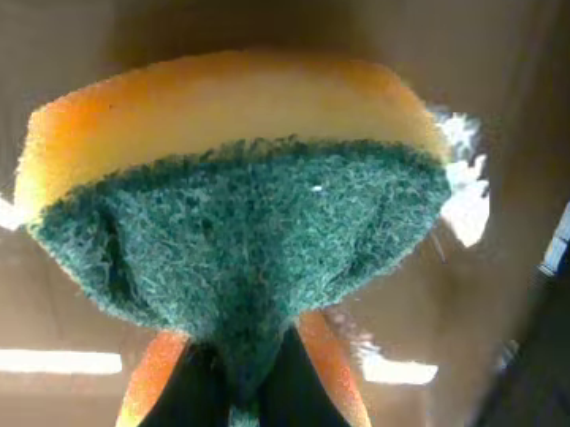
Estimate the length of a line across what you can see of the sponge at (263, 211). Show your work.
True size: about 4.6 cm
Opposite edges: (138, 70), (341, 298)
Size in the image = sqrt((341 - 138)^2 + (298 - 70)^2) = 305 px
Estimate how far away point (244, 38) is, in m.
0.083
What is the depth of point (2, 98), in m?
0.091
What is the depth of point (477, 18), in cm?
8.0
